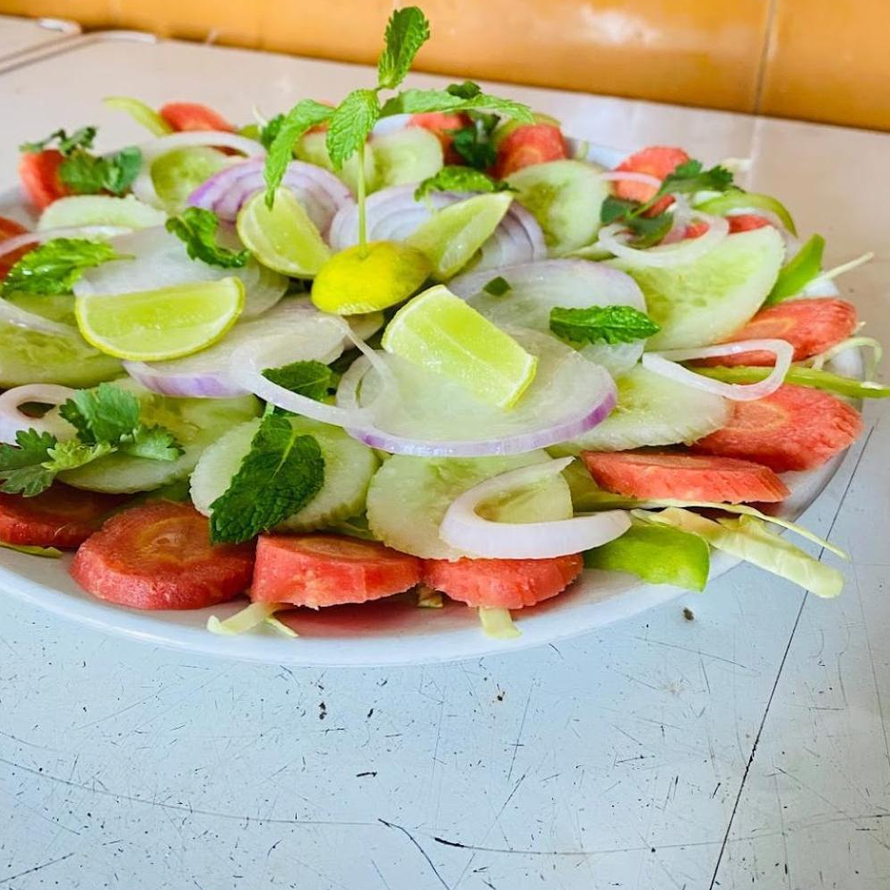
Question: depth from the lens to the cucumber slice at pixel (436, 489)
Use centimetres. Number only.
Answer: 29.9

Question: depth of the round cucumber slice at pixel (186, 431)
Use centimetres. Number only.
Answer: 32.7

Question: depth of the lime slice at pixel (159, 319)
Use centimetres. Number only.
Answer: 34.7

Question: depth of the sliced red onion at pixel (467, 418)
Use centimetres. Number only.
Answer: 30.9

